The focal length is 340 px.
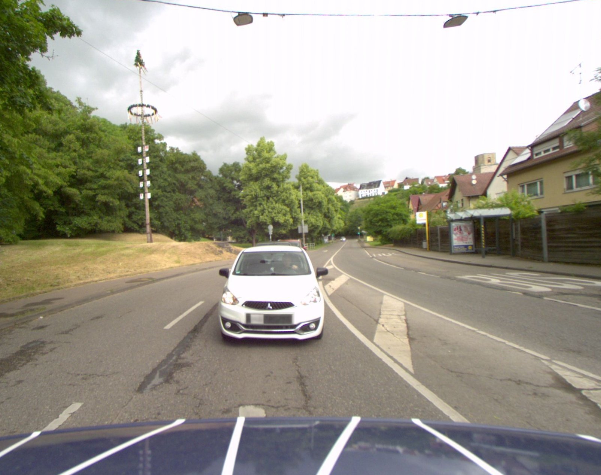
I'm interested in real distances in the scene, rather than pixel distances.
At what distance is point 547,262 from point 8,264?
2438 centimetres

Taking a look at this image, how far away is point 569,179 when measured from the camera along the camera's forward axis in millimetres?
28829

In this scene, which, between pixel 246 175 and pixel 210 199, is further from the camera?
pixel 210 199

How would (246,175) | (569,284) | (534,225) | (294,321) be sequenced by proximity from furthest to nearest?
(246,175) → (534,225) → (569,284) → (294,321)

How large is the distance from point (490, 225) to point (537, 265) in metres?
7.82

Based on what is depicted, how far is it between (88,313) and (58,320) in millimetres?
858

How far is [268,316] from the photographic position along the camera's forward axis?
186 inches

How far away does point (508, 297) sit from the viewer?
1039cm

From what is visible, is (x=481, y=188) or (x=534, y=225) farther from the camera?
(x=481, y=188)

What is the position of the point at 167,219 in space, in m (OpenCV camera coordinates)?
(-19.04, -2.58, 45.53)

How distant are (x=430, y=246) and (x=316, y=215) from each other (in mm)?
29454

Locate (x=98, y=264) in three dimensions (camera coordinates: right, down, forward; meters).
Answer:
(-10.72, 1.41, 16.36)

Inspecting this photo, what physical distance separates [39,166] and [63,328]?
2001cm

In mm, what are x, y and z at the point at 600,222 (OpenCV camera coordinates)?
(10240, -492, 14085)

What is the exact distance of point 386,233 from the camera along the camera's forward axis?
5245cm

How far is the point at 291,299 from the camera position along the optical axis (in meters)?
5.04

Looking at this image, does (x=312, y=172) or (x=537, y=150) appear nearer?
(x=537, y=150)

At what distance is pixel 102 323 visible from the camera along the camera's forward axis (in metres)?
6.74

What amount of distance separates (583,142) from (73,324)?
55.2 feet

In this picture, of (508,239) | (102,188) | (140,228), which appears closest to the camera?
(508,239)

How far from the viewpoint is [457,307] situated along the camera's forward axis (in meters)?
8.79

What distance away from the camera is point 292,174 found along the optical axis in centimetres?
4572

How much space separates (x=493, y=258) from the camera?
2120 centimetres
